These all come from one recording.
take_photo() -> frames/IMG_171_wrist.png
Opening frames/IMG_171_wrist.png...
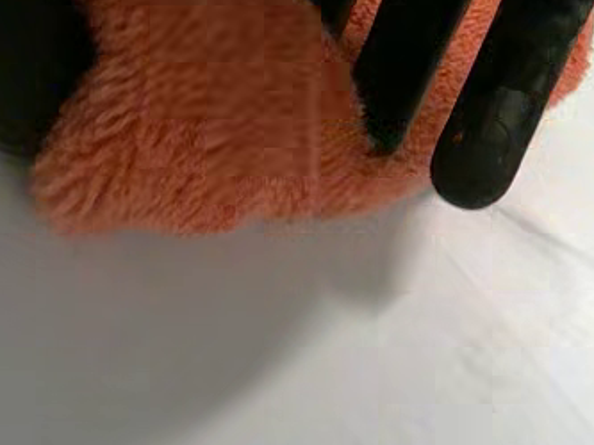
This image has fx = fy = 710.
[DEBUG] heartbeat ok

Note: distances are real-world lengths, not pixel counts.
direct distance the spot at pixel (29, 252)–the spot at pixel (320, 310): 6 cm
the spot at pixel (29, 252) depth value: 11 cm
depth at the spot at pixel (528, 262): 19 cm
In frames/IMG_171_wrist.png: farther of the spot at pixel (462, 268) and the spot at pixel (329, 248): the spot at pixel (462, 268)
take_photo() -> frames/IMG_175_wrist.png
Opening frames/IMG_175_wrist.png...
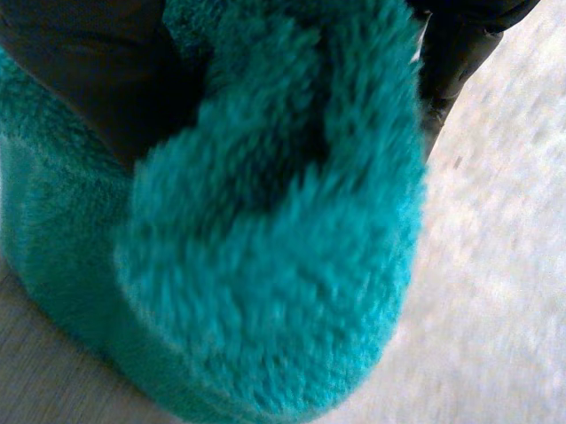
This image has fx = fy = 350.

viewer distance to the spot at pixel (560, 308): 48 cm
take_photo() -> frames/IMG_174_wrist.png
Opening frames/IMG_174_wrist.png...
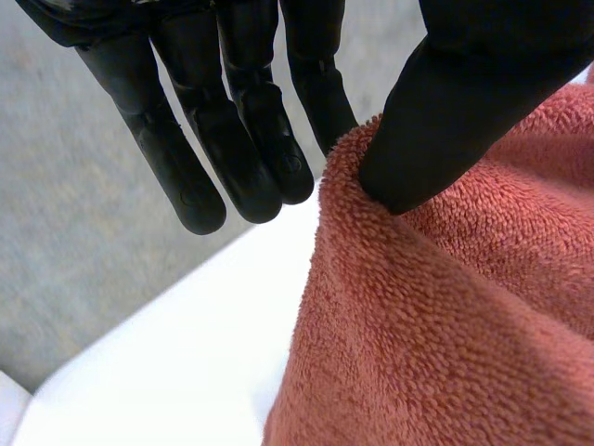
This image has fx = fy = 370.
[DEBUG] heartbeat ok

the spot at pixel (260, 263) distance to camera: 53 cm
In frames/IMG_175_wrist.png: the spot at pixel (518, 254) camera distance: 47 cm
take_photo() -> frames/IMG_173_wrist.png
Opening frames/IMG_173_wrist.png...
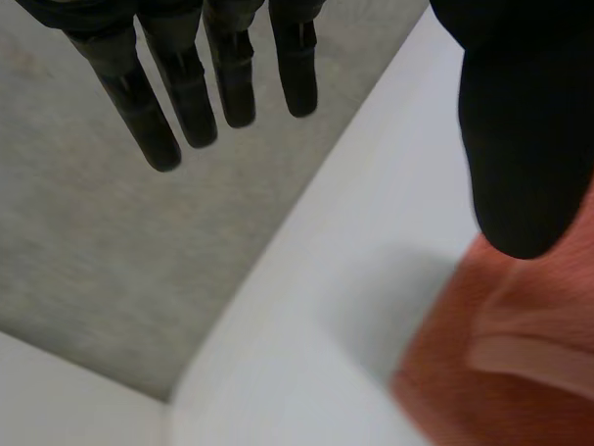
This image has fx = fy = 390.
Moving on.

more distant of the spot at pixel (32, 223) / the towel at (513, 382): the spot at pixel (32, 223)
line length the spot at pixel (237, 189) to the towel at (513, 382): 48 cm
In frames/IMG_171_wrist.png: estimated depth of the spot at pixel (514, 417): 15 cm
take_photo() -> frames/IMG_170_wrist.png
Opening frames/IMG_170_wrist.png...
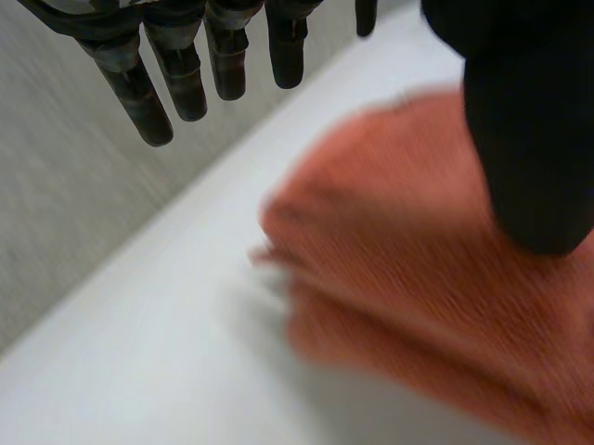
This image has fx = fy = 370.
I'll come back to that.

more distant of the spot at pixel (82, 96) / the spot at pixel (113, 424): the spot at pixel (82, 96)
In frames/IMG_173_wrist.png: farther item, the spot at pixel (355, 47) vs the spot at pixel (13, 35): the spot at pixel (355, 47)
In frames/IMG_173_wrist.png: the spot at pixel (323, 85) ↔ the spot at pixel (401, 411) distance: 51 cm
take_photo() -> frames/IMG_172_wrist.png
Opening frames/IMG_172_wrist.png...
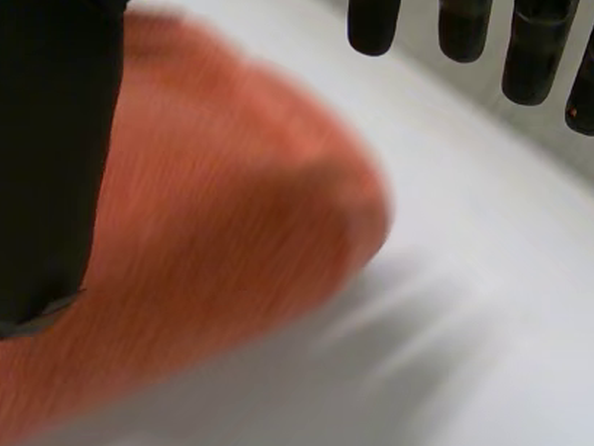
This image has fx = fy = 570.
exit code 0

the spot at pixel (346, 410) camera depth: 20 cm
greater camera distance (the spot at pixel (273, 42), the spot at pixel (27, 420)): the spot at pixel (273, 42)
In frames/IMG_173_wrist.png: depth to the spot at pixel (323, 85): 61 cm
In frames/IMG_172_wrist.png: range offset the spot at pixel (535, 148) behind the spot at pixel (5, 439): 47 cm
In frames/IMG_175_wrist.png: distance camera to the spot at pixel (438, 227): 47 cm
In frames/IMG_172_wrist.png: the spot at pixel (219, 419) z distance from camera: 18 cm
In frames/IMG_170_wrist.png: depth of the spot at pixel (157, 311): 35 cm
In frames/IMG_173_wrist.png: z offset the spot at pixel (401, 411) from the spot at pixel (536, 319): 4 cm
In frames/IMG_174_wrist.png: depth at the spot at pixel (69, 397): 49 cm
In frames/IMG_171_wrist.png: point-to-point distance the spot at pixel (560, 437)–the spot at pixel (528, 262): 5 cm
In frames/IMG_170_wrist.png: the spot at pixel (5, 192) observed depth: 52 cm
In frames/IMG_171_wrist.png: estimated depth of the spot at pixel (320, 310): 13 cm
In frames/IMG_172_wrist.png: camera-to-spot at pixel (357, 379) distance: 21 cm
